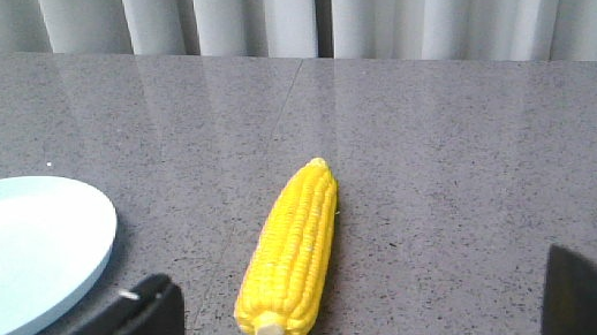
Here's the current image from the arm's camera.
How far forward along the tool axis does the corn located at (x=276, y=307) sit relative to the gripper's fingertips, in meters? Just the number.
0.17
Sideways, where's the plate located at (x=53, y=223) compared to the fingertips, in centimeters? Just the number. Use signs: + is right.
-24
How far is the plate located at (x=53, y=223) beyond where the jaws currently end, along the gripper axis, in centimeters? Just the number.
29
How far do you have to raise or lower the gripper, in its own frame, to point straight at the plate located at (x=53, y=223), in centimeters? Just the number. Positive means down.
13
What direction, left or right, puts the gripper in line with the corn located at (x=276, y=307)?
left
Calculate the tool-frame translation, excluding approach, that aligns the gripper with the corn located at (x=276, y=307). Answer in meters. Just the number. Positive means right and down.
[-0.05, 0.12]
